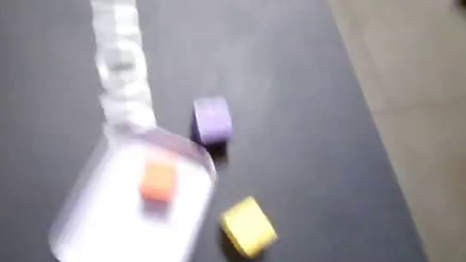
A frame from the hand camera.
For a two-finger grasp, how wide is the purple block at <212, 115>?
Options: 3 cm | 1 cm | 5 cm
Answer:
3 cm
Give me the width of the orange block at <161, 175>, please.
Options: 2 cm | 1 cm | 5 cm
Answer:
2 cm
Need depth of the orange block at <161, 175> from the camera.
Options: 43 cm | 21 cm | 10 cm | 5 cm
Answer:
21 cm
